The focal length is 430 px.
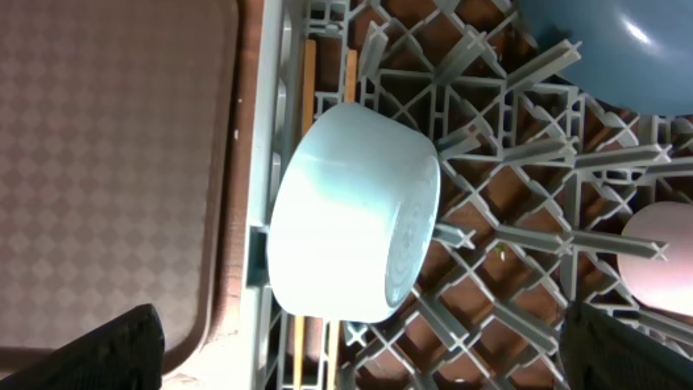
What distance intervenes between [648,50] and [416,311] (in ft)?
0.68

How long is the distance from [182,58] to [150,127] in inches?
2.14

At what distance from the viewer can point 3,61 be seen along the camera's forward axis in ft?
0.99

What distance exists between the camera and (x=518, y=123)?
304 mm

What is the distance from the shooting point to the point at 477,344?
1.031 ft

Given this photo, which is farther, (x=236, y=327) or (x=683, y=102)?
(x=236, y=327)

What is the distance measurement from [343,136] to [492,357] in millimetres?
218

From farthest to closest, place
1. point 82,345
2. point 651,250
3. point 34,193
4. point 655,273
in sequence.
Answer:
point 34,193, point 655,273, point 651,250, point 82,345

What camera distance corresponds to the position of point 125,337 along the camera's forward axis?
0.08 m

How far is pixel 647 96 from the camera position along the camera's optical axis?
0.24 m

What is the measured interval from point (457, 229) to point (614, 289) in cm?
16.1

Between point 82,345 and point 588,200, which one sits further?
point 588,200

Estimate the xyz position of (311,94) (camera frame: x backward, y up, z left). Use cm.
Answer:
(-29.1, 6.9, 2.4)

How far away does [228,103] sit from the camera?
0.31m

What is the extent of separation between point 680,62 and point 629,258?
0.13 metres

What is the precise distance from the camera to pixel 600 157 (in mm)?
273

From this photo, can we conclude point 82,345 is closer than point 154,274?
Yes

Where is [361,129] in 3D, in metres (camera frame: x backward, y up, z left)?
(-0.197, 0.030, -0.007)

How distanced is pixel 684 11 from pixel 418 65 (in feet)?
0.50

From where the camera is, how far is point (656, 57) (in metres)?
0.23

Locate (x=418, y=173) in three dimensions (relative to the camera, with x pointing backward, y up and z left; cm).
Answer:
(-19.6, 1.0, -3.3)

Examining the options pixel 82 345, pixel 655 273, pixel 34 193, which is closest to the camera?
pixel 82 345

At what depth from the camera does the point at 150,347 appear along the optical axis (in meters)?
0.09
